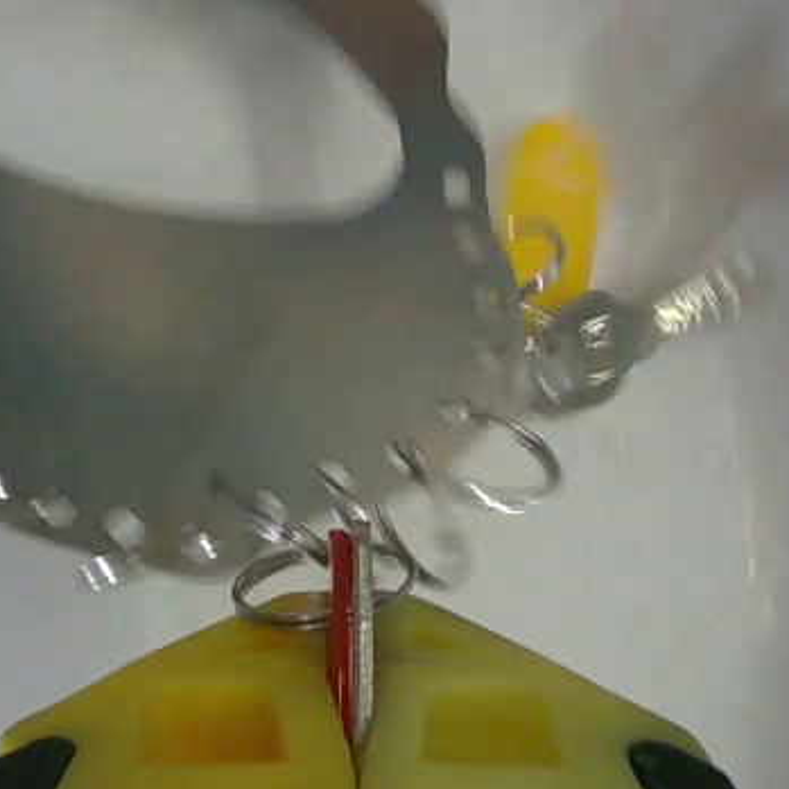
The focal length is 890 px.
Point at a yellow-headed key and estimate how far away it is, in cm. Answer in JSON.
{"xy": [552, 188], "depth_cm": 17.9}
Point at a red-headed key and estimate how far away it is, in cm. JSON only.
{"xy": [344, 622], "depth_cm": 7.5}
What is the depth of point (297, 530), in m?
0.161
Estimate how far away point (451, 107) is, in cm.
17.7
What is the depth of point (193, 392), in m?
0.162
